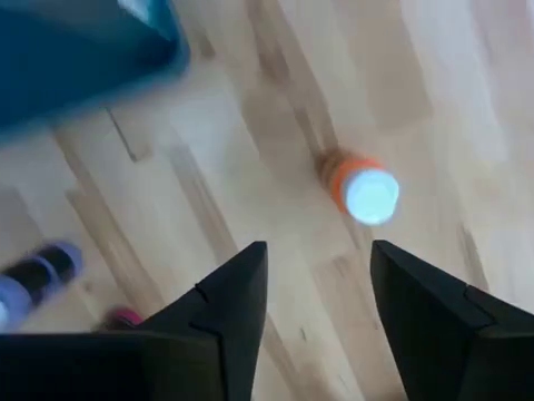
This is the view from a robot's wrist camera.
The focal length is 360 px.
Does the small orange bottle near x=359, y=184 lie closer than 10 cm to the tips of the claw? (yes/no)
yes
